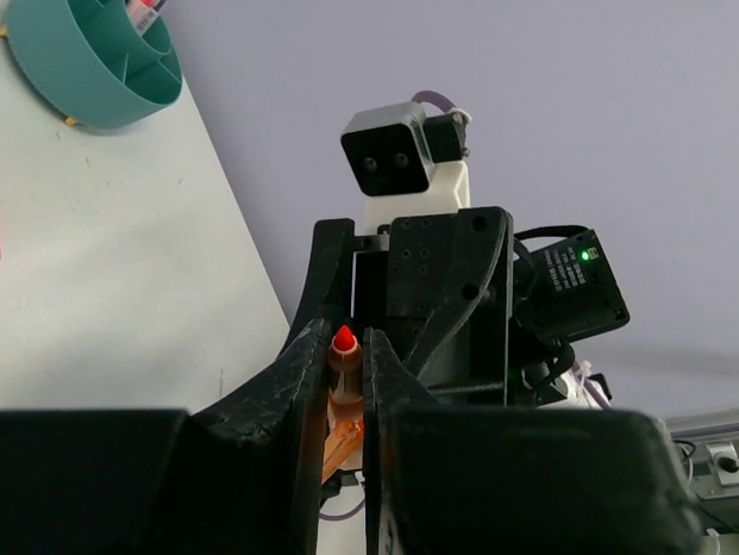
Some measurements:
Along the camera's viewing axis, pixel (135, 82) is 51.2 cm out.
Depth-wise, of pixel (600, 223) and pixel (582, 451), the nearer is pixel (582, 451).
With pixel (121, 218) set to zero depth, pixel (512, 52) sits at 14.7 cm.
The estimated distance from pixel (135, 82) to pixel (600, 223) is 65.0 cm.
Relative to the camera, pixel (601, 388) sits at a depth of 48.7 cm.
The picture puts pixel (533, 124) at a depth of 68.6 cm.
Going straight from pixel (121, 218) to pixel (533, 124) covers 56.6 cm.
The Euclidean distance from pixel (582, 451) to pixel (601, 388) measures 51.9 cm.
